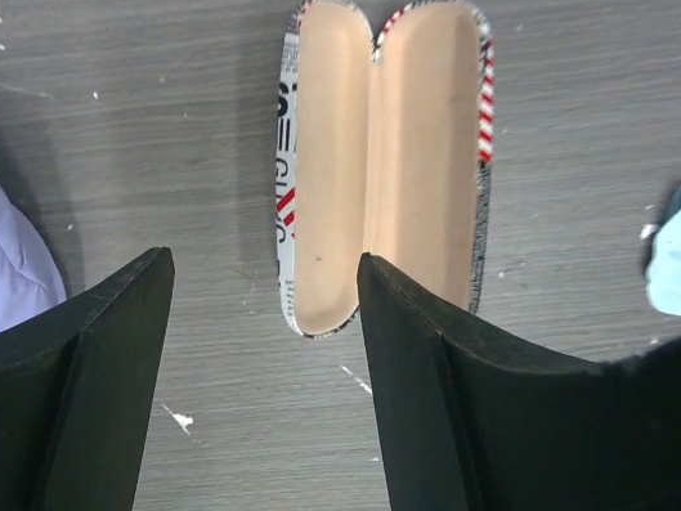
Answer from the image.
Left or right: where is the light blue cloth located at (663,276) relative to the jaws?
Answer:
right
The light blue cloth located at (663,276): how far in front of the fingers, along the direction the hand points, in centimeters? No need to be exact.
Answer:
6 centimeters
